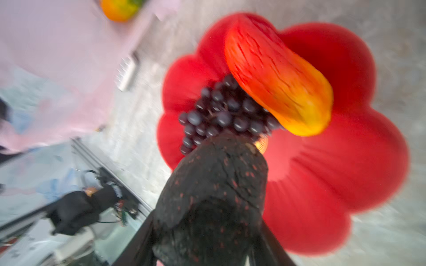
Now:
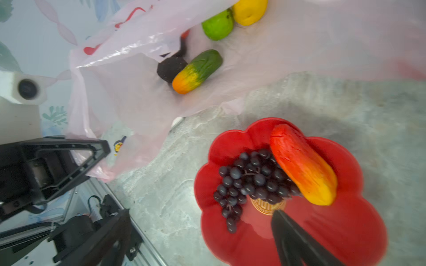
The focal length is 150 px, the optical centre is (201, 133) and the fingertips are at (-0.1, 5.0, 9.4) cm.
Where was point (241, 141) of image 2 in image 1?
[199, 71]
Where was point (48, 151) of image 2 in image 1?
out of view
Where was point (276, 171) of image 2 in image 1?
[244, 101]
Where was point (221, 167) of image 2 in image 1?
[180, 113]
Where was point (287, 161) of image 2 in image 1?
[250, 80]
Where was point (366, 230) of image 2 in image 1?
[377, 159]
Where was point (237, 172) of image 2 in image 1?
[195, 116]
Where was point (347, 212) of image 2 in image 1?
[348, 138]
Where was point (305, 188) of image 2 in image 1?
[282, 115]
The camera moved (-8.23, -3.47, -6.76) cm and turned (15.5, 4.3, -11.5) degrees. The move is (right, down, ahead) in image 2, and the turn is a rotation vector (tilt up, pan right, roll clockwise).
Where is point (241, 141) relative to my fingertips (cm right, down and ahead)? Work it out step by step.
Match in image 1: (199, 71)
Lens distortion: small
With the camera's turn undone = (199, 71) rotated by (-15.5, -4.3, 11.5) degrees = (196, 114)
Disparity in x = 196 - 241 = -45 px
Pixels from centre = 196 - 201 = -5 px
Depth = (focal length × move right - pixels from centre × move ahead) / disparity = (150 × (-8.23) - (-5) × (-6.76)) / (-45) = (-1234.5 - 33.8) / (-45) = -1268.3 / (-45) = 28.2 cm
Right of the camera = (x - centre x) × depth / focal length = (241 - 201) × 28.2 / 150 = 7.5 cm
Down from the camera = (y - centre y) × depth / focal length = (141 - 133) × 28.2 / 150 = 1.5 cm
Offset = (right, down, depth) - fingertips = (7.5, 1.5, 28.2) - (-0.1, 5.0, 9.4) = (7.6, -3.5, 18.8) cm
Is that point where the fingertips would close? no
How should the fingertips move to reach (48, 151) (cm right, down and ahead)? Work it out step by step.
Match in image 1: out of view, so can't triangulate
Depth by eye ≈ 16.3 cm
Right of the camera ≈ -16.7 cm
Down from the camera ≈ 1.8 cm
Offset = (right, down, depth) - fingertips = (-16.7, 1.8, 16.3) - (-0.1, 5.0, 9.4) = (-16.6, -3.2, 6.9) cm
Is that point where the fingertips would close? no
